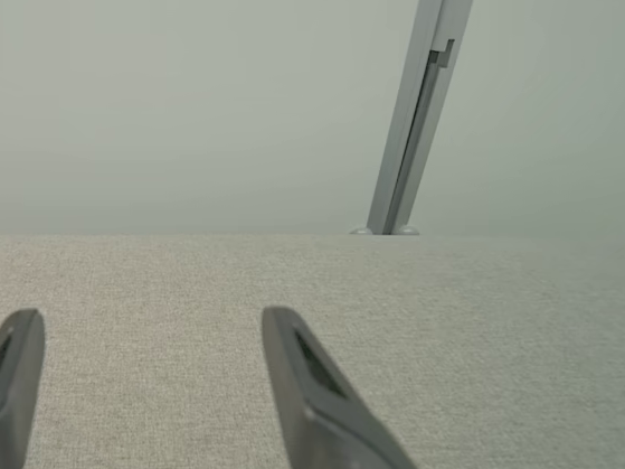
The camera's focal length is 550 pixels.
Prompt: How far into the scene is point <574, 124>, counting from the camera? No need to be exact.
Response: 0.88 m

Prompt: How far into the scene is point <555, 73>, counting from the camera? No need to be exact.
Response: 0.84 m

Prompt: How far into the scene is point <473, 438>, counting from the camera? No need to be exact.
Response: 0.31 m

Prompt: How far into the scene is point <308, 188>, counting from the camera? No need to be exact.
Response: 0.82 m

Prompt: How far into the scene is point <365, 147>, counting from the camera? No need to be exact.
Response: 0.82 m

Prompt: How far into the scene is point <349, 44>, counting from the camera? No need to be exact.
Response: 0.75 m

